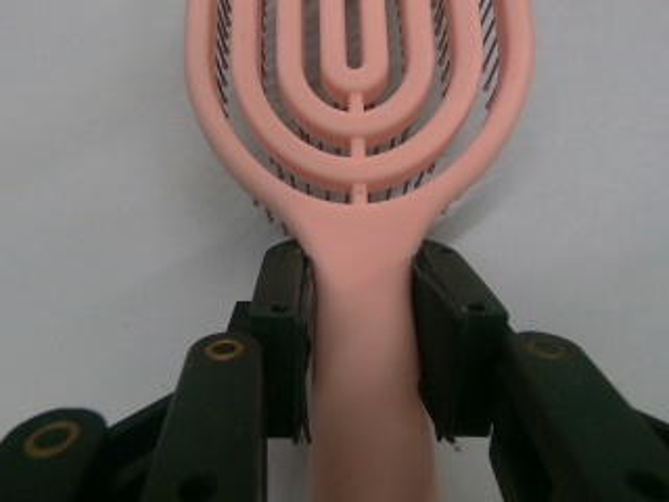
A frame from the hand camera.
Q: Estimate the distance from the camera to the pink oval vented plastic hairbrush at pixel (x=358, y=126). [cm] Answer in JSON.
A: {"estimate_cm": 8.2}
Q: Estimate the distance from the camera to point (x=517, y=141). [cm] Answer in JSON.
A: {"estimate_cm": 13.0}
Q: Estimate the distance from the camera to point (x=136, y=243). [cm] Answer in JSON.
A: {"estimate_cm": 11.8}
